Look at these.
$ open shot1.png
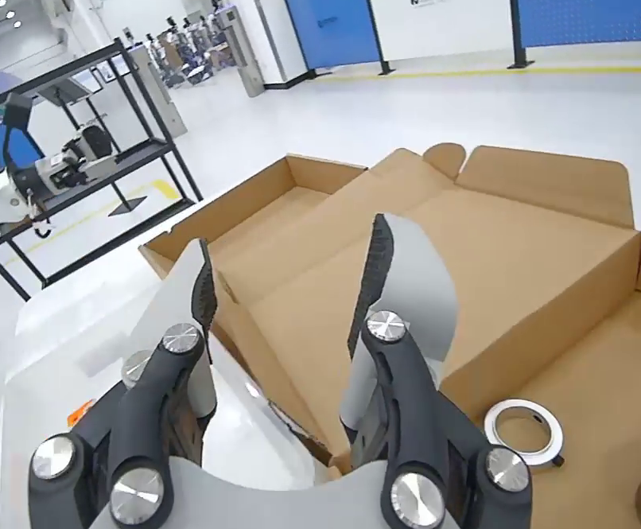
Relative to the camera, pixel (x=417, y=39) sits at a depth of 10.3 feet.
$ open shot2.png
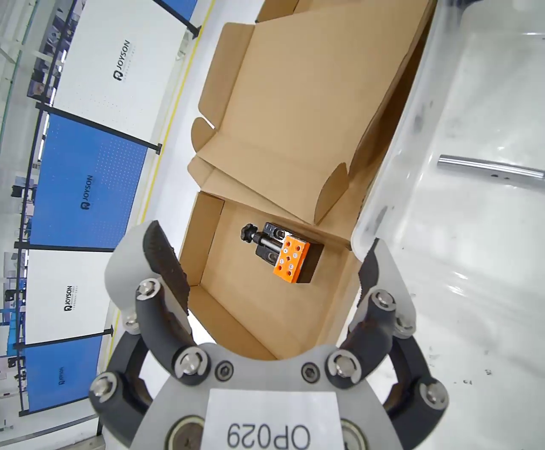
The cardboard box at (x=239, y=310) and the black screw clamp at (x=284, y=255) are 0.5 feet apart.
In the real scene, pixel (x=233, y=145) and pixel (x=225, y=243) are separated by 0.6 feet, point to point.
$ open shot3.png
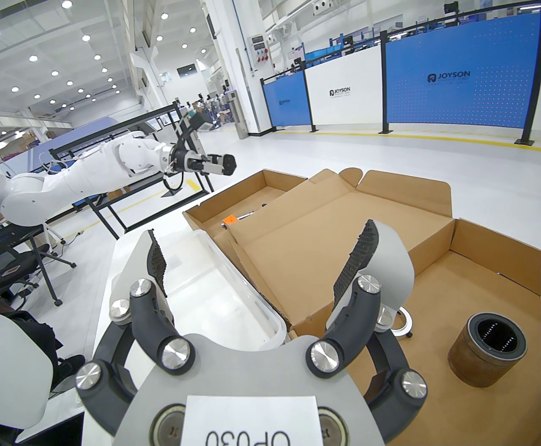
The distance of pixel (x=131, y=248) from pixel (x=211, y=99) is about 17.5 feet.
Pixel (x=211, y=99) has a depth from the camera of 16.3 feet.
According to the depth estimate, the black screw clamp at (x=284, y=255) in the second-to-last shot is 0.9 feet from the camera.
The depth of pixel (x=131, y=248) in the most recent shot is 2.2 feet.
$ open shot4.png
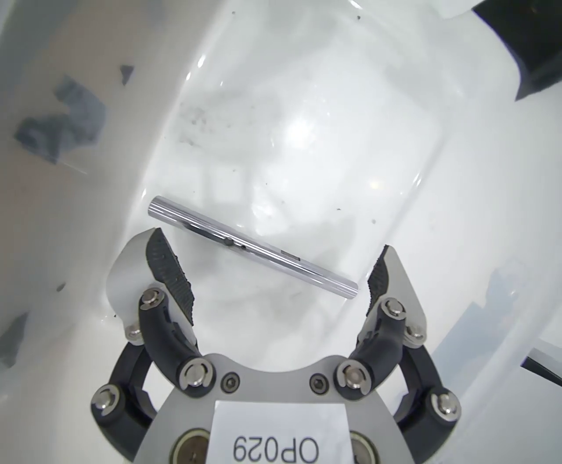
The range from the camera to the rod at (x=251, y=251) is 0.5 feet.
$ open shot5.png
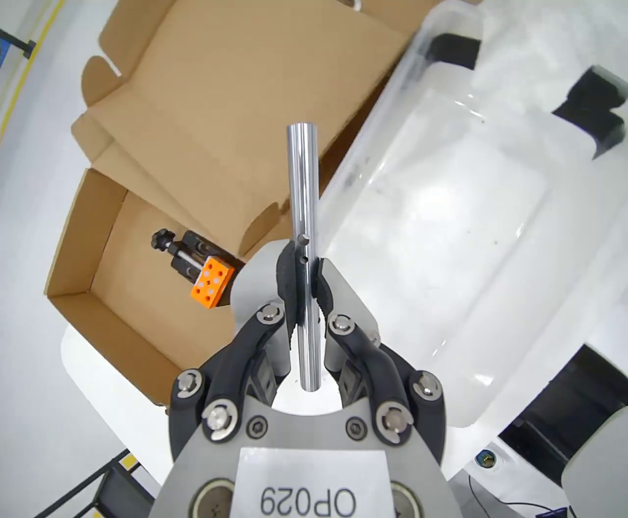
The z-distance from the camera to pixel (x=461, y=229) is 0.8 feet.
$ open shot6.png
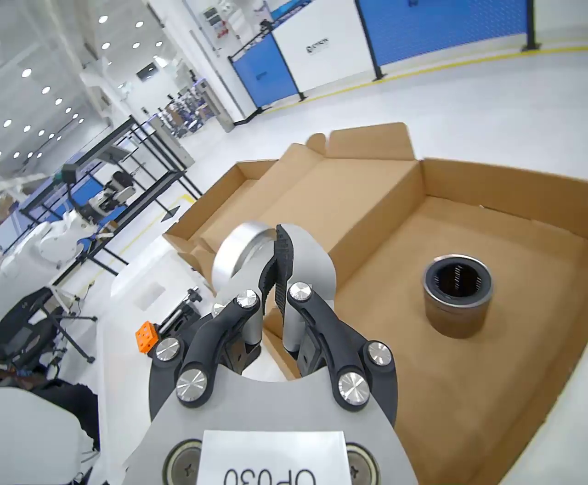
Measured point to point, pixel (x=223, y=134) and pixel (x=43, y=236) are 15.1 feet apart.
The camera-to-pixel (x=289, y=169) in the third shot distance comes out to 8.2 feet.
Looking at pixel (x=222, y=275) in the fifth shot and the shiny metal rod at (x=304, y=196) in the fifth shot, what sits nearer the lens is the shiny metal rod at (x=304, y=196) in the fifth shot.
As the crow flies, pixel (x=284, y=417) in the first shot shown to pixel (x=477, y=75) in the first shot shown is 10.2 feet.
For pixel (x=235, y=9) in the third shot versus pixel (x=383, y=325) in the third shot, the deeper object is pixel (x=235, y=9) in the third shot.
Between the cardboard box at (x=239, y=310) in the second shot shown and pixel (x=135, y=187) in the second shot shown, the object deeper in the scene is pixel (x=135, y=187) in the second shot shown.
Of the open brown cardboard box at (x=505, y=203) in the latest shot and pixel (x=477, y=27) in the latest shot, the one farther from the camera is pixel (x=477, y=27) in the latest shot.
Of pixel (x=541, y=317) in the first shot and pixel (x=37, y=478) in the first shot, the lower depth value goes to pixel (x=37, y=478) in the first shot.
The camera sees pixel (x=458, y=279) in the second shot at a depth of 0.6 feet.
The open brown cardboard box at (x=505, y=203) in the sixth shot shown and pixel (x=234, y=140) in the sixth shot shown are 13.5 feet apart.
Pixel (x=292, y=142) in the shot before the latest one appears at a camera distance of 0.4 feet.
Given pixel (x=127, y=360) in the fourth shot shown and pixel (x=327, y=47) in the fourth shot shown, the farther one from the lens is pixel (x=327, y=47) in the fourth shot shown.
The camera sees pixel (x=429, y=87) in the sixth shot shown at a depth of 5.9 feet.
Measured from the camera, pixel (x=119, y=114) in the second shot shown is 6.7 feet away.
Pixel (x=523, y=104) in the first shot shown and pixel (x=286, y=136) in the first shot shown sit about 5.5 feet from each other.
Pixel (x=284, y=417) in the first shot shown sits 0.8 feet from the camera.
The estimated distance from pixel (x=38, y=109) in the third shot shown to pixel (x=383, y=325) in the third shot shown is 25.0 feet.
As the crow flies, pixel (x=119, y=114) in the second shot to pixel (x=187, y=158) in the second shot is 3.1 feet.
